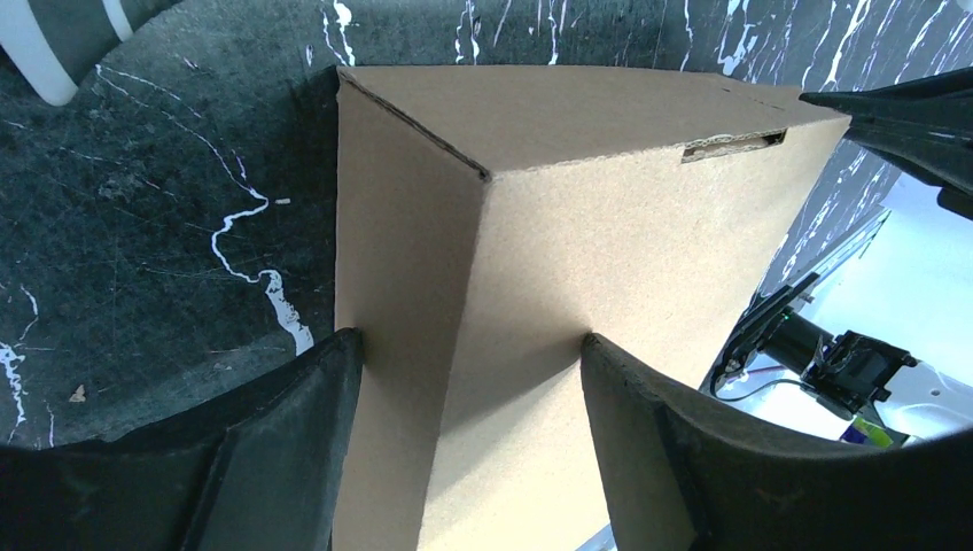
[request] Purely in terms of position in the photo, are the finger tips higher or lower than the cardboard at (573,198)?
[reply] Lower
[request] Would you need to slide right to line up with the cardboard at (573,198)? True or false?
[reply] True
